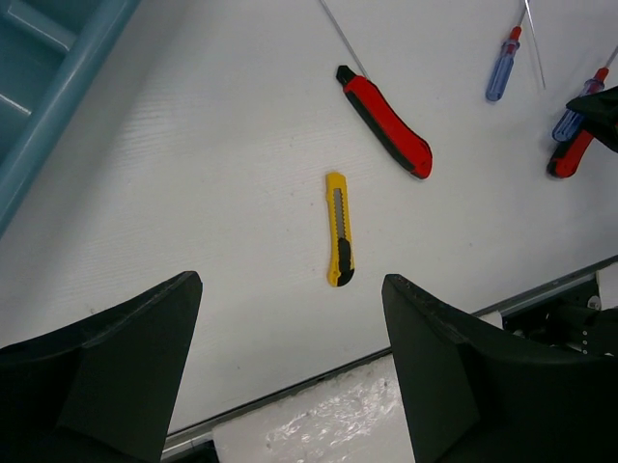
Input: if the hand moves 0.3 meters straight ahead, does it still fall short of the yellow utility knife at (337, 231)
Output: no
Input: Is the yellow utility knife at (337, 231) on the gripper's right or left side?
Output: right
